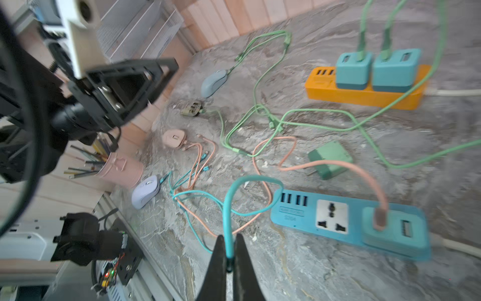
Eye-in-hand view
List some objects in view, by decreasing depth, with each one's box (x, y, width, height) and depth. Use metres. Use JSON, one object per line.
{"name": "gray computer mouse", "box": [201, 70, 26, 28], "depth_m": 0.542}
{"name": "white computer mouse", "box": [132, 175, 28, 34], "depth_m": 0.475}
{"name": "orange power strip", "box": [305, 65, 126, 45], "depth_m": 0.307}
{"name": "green power adapter", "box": [308, 141, 45, 39], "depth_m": 0.249}
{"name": "teal power adapter", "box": [335, 52, 38, 38], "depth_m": 0.247}
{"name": "teal power adapter", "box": [372, 49, 50, 44], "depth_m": 0.211}
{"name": "blue power strip", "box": [271, 189, 160, 72], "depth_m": 0.208}
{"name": "teal power adapter", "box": [361, 207, 69, 50], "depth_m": 0.159}

